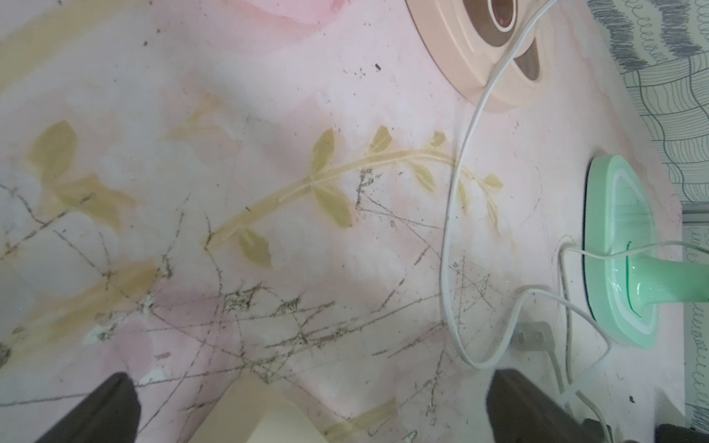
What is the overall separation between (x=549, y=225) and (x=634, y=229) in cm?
18.8

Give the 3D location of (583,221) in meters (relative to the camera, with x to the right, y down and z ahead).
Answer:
(0.243, -0.003, 0.431)

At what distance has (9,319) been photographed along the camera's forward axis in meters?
0.105

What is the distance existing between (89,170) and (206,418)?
9.7 cm

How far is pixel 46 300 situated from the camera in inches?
4.37

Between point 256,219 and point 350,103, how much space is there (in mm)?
84

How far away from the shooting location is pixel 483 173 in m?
0.296

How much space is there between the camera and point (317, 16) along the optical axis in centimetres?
18.9

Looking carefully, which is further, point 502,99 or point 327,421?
point 502,99

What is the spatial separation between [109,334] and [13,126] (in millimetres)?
71

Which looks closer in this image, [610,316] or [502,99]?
[502,99]

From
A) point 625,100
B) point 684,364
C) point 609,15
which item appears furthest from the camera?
point 684,364

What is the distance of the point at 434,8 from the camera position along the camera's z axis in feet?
0.762

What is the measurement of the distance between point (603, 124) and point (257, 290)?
0.518m

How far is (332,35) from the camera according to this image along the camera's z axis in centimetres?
19.6

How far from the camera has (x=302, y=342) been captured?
0.178 metres

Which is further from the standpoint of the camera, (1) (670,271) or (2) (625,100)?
(2) (625,100)

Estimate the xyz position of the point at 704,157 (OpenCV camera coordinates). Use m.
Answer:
(0.601, -0.110, 0.707)

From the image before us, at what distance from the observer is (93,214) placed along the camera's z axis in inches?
4.69

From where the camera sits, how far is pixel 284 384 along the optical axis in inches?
6.74

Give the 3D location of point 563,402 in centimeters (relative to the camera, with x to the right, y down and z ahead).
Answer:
(18.2, 14.8, 37.0)

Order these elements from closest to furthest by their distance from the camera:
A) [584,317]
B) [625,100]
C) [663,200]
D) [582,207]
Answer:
[584,317] → [582,207] → [625,100] → [663,200]
